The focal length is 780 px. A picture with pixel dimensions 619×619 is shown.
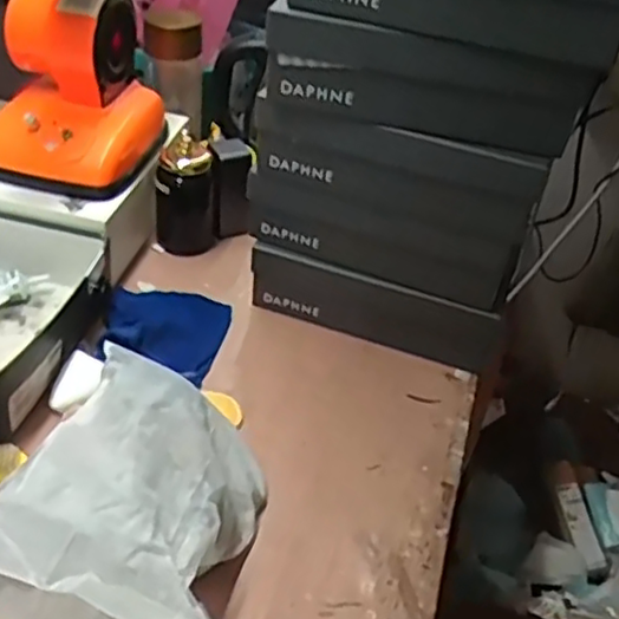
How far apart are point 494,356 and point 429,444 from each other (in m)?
0.48

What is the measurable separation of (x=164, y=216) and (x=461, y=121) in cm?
41.9

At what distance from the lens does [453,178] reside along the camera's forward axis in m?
0.76

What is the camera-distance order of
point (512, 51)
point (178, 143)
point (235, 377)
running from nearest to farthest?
point (512, 51) → point (235, 377) → point (178, 143)

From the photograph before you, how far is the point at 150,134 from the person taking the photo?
1.00m

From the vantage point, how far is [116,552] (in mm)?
547

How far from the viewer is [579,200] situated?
3.655 feet

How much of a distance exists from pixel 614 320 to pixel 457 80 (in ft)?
2.16

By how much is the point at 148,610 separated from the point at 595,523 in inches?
35.96

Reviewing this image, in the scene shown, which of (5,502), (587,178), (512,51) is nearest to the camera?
(5,502)

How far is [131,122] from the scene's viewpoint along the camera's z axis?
0.96 metres

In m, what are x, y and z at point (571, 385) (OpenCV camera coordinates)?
(0.441, 0.128, 1.330)

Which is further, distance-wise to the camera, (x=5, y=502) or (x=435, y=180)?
(x=435, y=180)

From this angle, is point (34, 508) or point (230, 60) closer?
point (34, 508)

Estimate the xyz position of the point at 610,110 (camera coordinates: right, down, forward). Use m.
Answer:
(0.383, -0.254, 1.001)

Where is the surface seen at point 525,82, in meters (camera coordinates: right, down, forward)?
(0.193, -0.204, 0.699)

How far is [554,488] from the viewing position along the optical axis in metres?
1.23

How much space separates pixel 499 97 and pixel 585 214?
47.2 centimetres

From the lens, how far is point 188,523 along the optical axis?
624 millimetres

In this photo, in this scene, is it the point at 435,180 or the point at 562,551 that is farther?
the point at 562,551

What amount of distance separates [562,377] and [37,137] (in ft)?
2.98

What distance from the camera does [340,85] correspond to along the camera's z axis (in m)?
0.74

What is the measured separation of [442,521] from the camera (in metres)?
0.76
